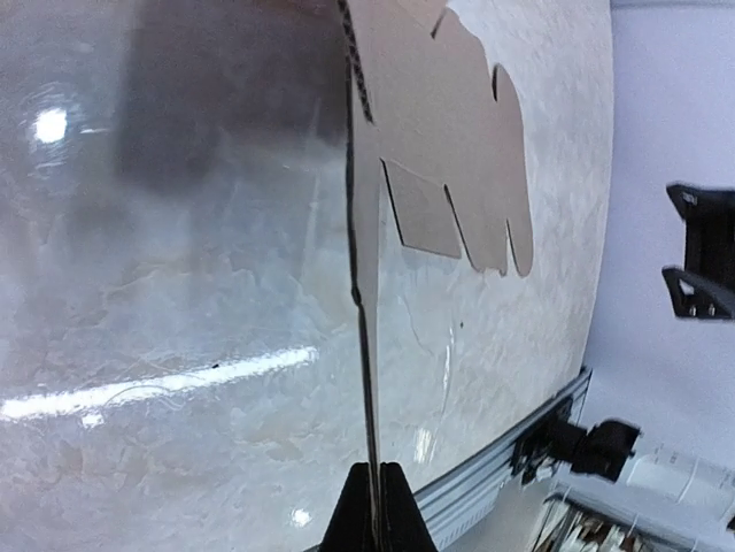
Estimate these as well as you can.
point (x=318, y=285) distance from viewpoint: 0.234 m
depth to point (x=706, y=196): 0.253 m
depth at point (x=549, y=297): 0.472 m
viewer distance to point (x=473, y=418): 0.400 m
